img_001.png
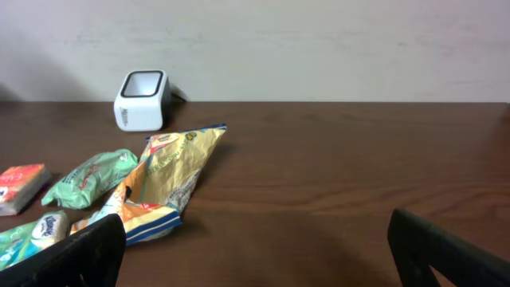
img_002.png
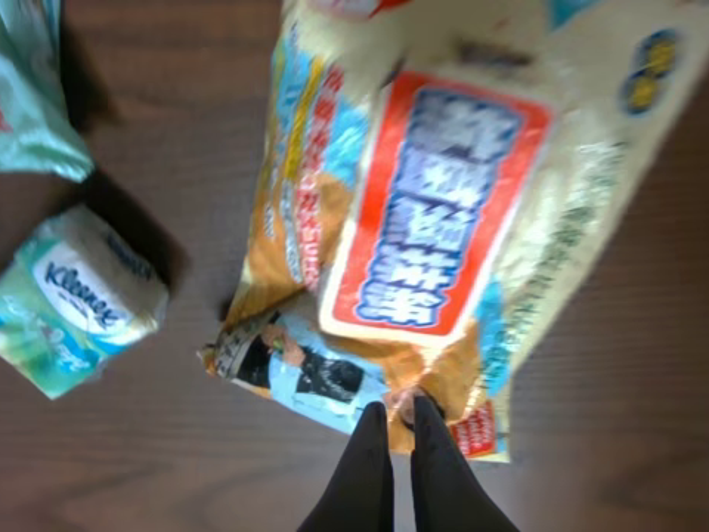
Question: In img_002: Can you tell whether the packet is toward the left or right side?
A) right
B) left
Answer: B

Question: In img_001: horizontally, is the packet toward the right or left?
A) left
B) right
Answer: A

